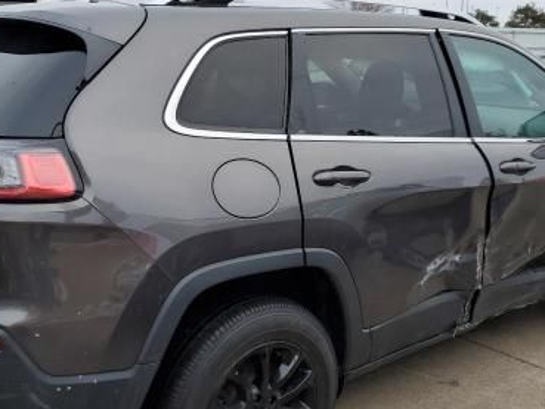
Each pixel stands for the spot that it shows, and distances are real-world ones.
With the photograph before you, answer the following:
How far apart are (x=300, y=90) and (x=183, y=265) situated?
0.79 meters

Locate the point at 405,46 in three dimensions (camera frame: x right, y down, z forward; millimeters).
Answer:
(542, -645, 3153)

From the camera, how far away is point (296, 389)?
2628 millimetres

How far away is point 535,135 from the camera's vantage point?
3626 mm

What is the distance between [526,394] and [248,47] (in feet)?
6.86

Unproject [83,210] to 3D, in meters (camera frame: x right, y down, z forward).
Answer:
(-0.52, 0.02, 2.11)

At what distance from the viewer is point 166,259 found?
223 centimetres

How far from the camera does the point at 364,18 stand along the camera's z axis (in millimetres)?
3033

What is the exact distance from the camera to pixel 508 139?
3431 mm

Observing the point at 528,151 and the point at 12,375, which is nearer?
the point at 12,375

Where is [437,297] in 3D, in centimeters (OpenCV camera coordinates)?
(67, 38, 313)

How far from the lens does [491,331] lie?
4.34 meters

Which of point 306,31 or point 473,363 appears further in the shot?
point 473,363

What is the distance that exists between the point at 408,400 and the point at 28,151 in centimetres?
213

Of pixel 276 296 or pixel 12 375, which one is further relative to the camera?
pixel 276 296

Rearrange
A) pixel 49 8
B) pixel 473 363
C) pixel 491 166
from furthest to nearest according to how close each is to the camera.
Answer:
pixel 473 363
pixel 491 166
pixel 49 8

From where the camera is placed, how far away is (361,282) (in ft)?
9.07

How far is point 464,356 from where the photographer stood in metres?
3.97

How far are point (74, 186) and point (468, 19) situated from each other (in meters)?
2.25

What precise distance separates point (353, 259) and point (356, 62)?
77cm

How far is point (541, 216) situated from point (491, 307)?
0.48 meters

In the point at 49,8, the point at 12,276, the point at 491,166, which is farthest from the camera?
the point at 491,166

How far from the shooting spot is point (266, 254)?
2437 millimetres
